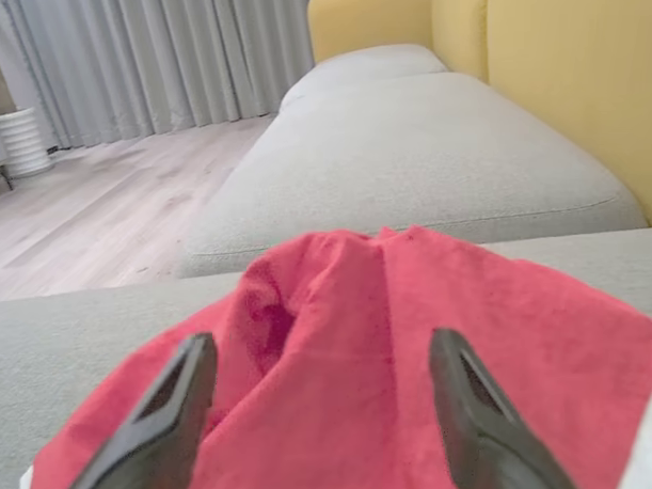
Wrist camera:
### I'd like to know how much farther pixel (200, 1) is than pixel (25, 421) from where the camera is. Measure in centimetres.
325.8 centimeters

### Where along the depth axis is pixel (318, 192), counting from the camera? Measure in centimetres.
67.6 centimeters

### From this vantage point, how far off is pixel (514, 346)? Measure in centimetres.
20.4 centimeters

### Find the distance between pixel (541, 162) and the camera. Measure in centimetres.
66.3 centimeters

